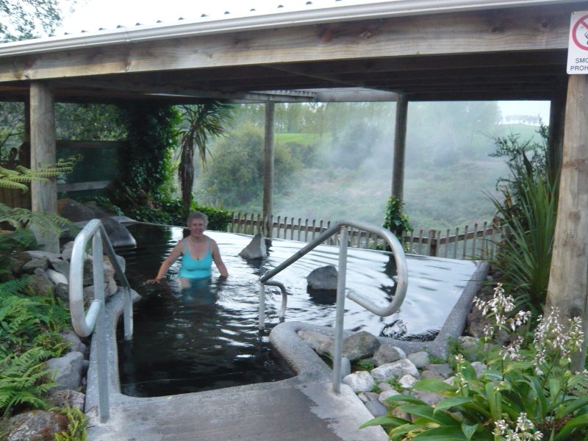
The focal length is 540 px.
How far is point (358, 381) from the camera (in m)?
3.31
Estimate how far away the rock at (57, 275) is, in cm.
484.0
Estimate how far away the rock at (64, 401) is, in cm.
287.9
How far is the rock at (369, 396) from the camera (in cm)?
315.8
